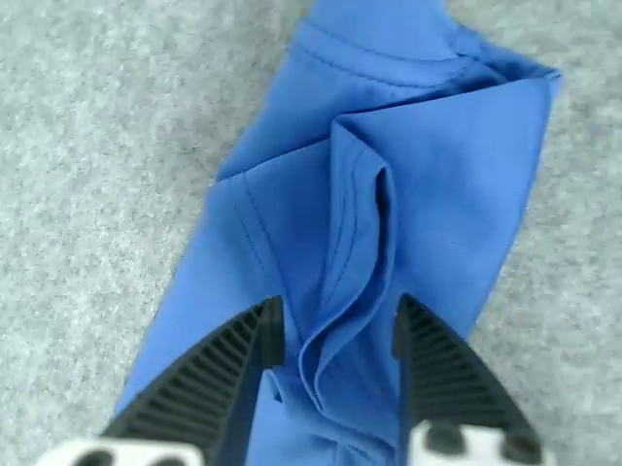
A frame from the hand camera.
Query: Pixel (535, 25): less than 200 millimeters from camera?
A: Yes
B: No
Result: A: Yes
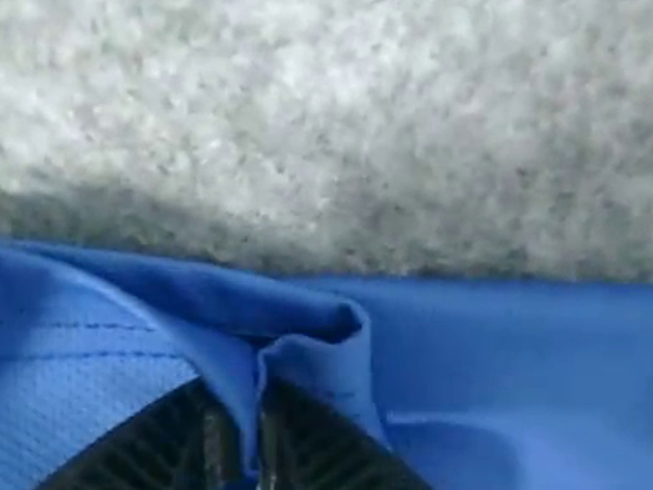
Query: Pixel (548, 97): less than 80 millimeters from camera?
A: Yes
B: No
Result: B: No
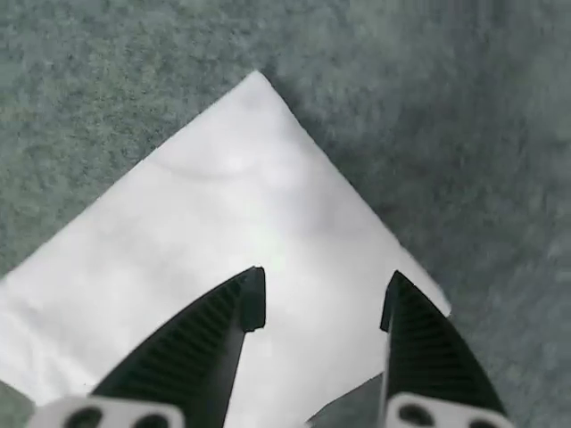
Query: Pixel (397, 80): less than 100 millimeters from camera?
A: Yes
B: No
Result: B: No
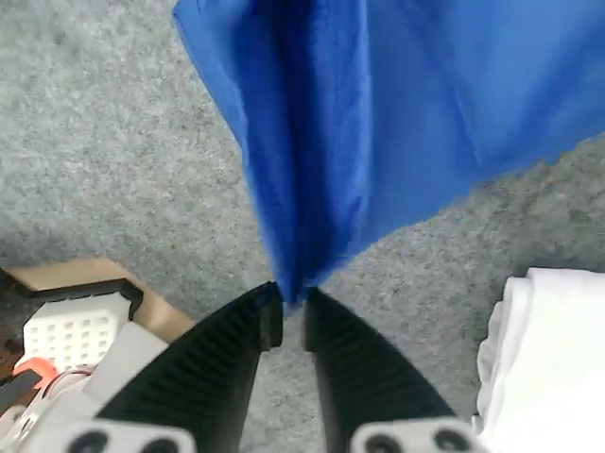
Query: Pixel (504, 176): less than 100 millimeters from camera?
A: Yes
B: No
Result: B: No
